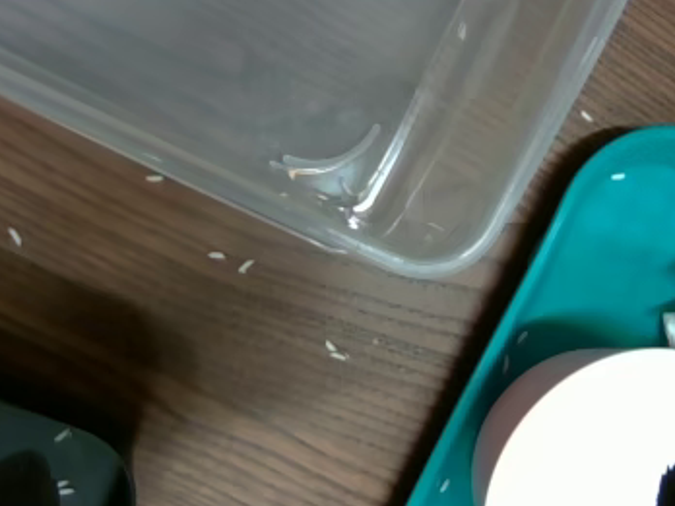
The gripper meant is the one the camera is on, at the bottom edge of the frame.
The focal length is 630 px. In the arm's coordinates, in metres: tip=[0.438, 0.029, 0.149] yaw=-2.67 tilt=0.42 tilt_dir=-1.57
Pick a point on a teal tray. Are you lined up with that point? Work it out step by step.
Teal tray: at (642, 243)
Where the gripper would land: (277, 316)
Error right in the picture ≈ 0.153 m
Error up in the picture ≈ 0.027 m
Picture right, in the arm's axes = (cos(yaw), sin(yaw)) = (cos(-2.67), sin(-2.67)) = (-0.891, -0.454)
Picture up, in the arm's axes = (-sin(yaw), cos(yaw)) = (0.454, -0.891)
Move = error right * picture right + error up * picture up = 0.153 * (-0.891, -0.454) + 0.027 * (0.454, -0.891) = (-0.124, -0.094) m
Goal = tip + move = (0.438, 0.029) + (-0.124, -0.094) = (0.314, -0.065) m
Distance to move = sqrt((-0.124)^2 + (-0.094)^2) = 0.156 m
Lined up (within 0.02 m)? 0.156 >= 0.02, so no
